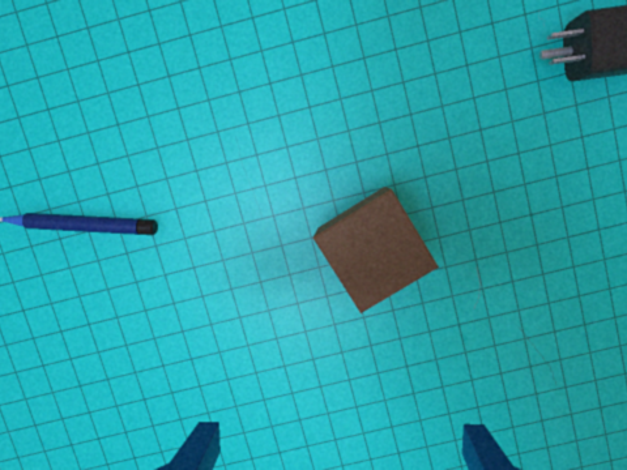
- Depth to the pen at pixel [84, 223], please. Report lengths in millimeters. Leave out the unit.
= 267
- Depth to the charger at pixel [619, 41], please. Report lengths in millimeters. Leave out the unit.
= 212
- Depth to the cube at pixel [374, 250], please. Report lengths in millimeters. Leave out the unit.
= 220
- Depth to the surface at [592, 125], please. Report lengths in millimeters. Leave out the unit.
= 247
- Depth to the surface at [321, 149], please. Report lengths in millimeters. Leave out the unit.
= 261
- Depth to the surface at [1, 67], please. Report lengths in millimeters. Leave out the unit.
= 268
